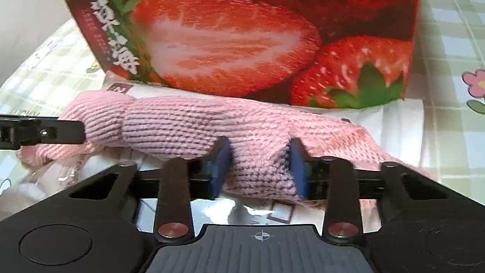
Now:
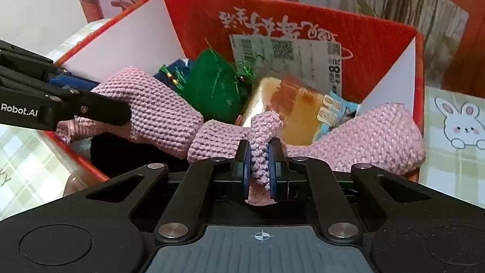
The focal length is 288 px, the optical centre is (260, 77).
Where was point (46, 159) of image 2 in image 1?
[78, 82]
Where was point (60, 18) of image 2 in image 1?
[60, 19]
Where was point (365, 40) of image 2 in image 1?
out of view
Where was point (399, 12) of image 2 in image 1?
out of view
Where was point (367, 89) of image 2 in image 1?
out of view
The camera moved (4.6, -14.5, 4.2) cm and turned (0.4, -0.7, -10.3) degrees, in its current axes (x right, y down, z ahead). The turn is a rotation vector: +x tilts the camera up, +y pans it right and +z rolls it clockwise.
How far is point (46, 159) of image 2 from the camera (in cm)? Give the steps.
In image 1: (78, 82)
Lens distortion: too large to triangulate
Depth by eye ≈ 29.5 cm
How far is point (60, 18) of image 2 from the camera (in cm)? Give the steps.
In image 1: (60, 19)
Lens distortion: too large to triangulate
Depth by eye ≈ 98.1 cm
